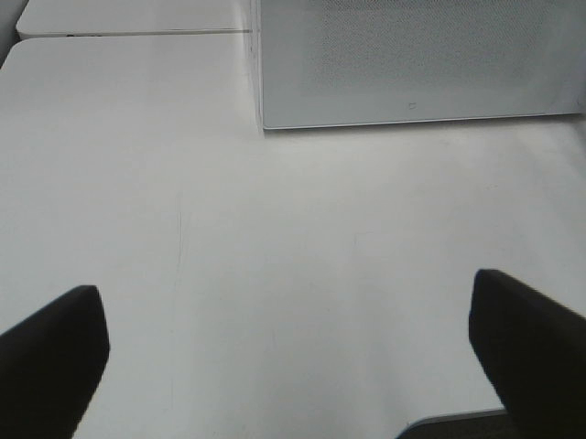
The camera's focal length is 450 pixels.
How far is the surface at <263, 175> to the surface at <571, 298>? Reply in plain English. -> The estimated distance from the surface at <571, 298> to the surface at <263, 175> is 0.315 metres.
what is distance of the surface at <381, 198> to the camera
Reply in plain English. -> From where the picture was taken, the surface at <381, 198> is about 0.476 metres away.
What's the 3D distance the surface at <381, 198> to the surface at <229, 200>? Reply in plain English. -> The segment joining the surface at <381, 198> and the surface at <229, 200> has a length of 0.159 metres.
